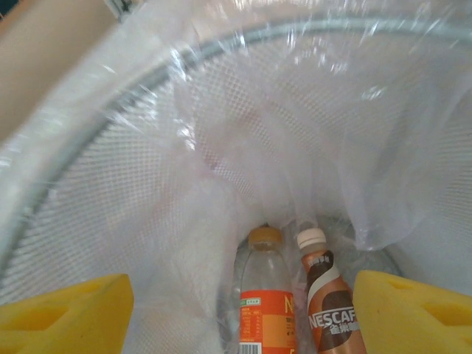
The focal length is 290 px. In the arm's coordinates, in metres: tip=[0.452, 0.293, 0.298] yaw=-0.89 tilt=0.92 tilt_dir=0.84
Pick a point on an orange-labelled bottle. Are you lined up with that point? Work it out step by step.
Orange-labelled bottle: at (267, 310)
Spot straight below the gripper: (289, 306)
Offset right in the picture ≈ -0.021 m
Offset up in the picture ≈ -0.004 m
Picture right, in the arm's axes = (cos(yaw), sin(yaw)) = (cos(-0.89), sin(-0.89)) = (0.629, -0.777)
Picture up, in the arm's axes = (-sin(yaw), cos(yaw)) = (0.777, 0.629)
Move = offset right * picture right + offset up * picture up = -0.021 * (0.629, -0.777) + (-0.004) * (0.777, 0.629) = (-0.016, 0.014) m
Goal = tip + move = (0.452, 0.293) + (-0.016, 0.014) = (0.436, 0.307) m
Distance to move = sqrt((-0.016)^2 + 0.014^2) = 0.021 m
Lined up (within 0.02 m)? 0.021 >= 0.02, so no
